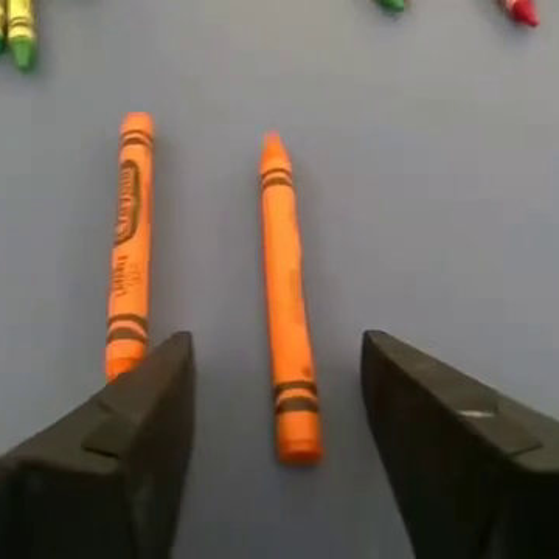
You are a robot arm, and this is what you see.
Is the yellow-green crayon near x=28, y=45 down or up from the orange crayon near x=297, y=396 as it appears in the image? Answer: up
Should the gripper translate right or left in the image frame to increase separation from the yellow-green crayon near x=28, y=45? Answer: right
Thinking about the yellow-green crayon near x=28, y=45, would the orange crayon near x=297, y=396 need to go farther away from the camera or closer to the camera to end up in the same spot? Answer: farther
in this photo, which way does the orange crayon near x=297, y=396 have to slide to end up at the yellow-green crayon near x=28, y=45: right or left? Answer: left
